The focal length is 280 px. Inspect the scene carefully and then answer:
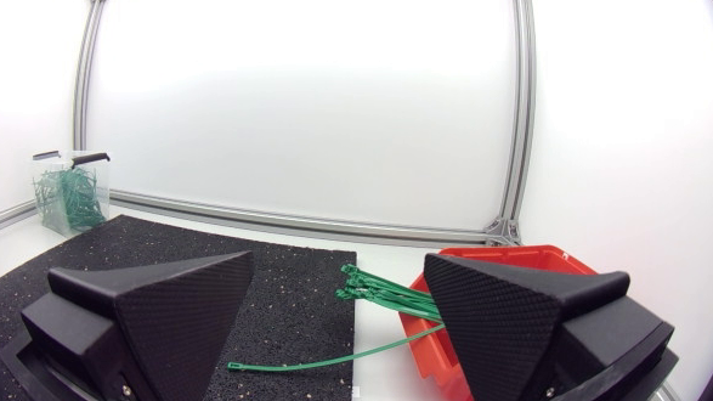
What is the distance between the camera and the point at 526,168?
0.566 meters

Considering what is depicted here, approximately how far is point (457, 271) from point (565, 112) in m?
0.550

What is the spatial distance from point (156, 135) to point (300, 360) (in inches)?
27.06

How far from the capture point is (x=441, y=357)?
20.6 cm

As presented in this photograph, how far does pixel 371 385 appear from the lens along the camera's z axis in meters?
0.240

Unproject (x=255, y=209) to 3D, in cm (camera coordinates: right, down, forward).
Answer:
(-24.4, 2.4, 63.9)

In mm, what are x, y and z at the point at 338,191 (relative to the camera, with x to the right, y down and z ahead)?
(-42, -21, 634)

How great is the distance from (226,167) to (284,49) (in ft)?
1.034

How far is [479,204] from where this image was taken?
0.639 metres

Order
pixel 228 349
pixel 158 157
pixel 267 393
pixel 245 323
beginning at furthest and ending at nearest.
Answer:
pixel 158 157 > pixel 245 323 > pixel 228 349 > pixel 267 393

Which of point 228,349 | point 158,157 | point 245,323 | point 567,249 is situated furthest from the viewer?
point 158,157

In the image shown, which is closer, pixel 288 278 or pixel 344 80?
pixel 288 278

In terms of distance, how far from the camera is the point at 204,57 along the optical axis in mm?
545

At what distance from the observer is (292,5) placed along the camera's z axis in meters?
0.516

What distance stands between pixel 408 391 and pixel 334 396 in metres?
0.078

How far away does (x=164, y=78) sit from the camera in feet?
1.819

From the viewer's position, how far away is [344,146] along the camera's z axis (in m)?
0.608

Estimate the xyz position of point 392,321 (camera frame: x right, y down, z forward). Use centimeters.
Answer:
(5.1, 16.5, 34.9)

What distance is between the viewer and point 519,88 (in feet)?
1.781

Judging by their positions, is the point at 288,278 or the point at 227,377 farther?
the point at 288,278

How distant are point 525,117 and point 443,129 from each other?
208mm

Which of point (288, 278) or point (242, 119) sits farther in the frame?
point (242, 119)

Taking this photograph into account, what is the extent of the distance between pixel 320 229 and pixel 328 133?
0.707ft
